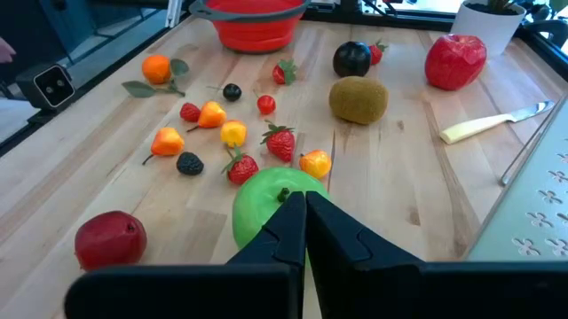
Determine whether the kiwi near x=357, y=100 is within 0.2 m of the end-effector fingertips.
no

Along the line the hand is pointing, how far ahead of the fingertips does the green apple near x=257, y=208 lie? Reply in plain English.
In the gripper's forward direction, the gap from the tips to the green apple near x=257, y=208 measures 0.075 m.

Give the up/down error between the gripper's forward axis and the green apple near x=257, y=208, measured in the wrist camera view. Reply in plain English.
Viewed through the wrist-mounted camera, the green apple near x=257, y=208 is displaced vertically from the gripper's boresight by 0.046 m down.

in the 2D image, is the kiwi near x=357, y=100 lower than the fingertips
No.

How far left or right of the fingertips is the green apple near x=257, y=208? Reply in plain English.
The side-to-side move that centers the gripper on the green apple near x=257, y=208 is 0.027 m to the left.

